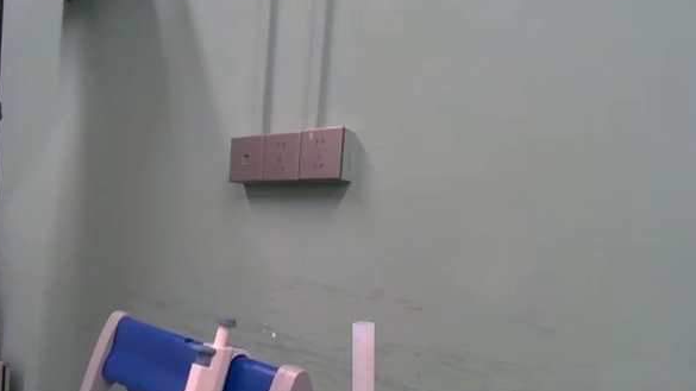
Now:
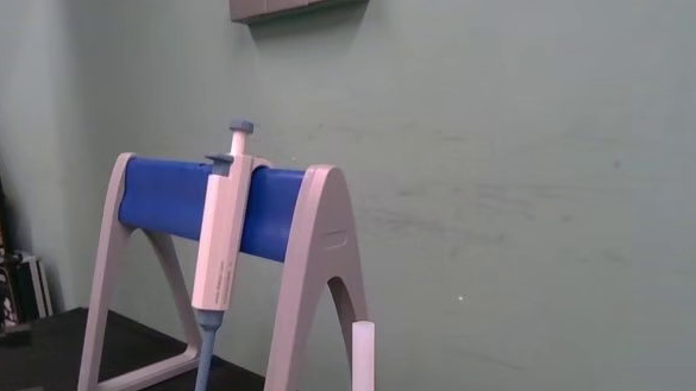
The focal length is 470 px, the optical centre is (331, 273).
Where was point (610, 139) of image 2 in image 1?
[551, 328]
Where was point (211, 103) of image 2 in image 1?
[202, 244]
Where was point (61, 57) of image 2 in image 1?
[70, 182]
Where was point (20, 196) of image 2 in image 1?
[1, 299]
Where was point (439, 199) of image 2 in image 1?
[403, 360]
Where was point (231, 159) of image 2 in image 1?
[213, 352]
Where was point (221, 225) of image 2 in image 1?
out of view
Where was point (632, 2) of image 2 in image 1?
[562, 221]
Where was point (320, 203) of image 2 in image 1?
out of view
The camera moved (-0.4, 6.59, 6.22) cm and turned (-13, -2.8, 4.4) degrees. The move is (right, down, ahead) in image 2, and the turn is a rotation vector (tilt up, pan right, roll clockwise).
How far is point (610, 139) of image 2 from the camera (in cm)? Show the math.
In image 1: (551, 328)
Lens distortion: small
Without the rotation = (551, 328) rotated by (13, 2.8, -4.4) degrees = (580, 203)
Disparity in y = 203 - 139 = 64 px
Pixels from centre = 203 - 273 = -70 px
Depth = (focal length * move down - pixels from centre * move ahead) / disparity = (470 * 6.59 - (-70) * 6.22) / 64 = (3097.3 - (-435.4)) / 64 = 3532.7 / 64 = 55.2 cm
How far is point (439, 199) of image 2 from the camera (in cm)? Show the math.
In image 1: (403, 360)
Lens distortion: small
Without the rotation = (403, 360) rotated by (13, 2.8, -4.4) degrees = (428, 246)
Disparity in y = 246 - 199 = 47 px
Pixels from centre = 246 - 273 = -27 px
Depth = (focal length * move down - pixels from centre * move ahead) / disparity = (470 * 6.59 - (-27) * 6.22) / 47 = (3097.3 - (-167.94)) / 47 = 3265.24 / 47 = 69.5 cm
